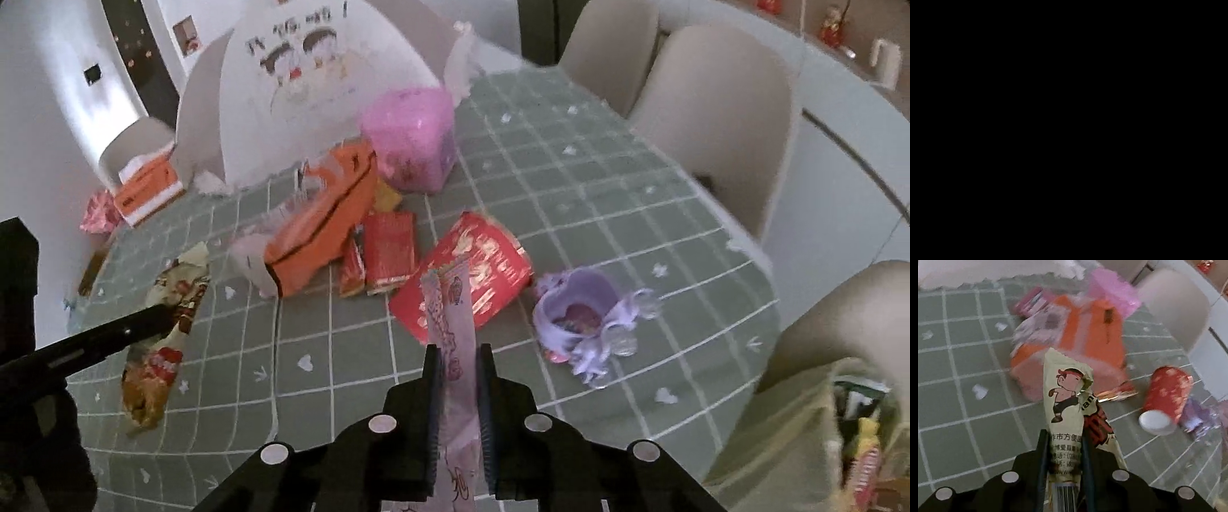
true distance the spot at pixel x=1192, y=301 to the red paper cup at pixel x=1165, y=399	86 cm.
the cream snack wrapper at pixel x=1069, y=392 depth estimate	12 cm.
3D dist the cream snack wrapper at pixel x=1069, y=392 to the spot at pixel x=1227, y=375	118 cm.
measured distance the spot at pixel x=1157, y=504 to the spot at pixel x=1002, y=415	17 cm.
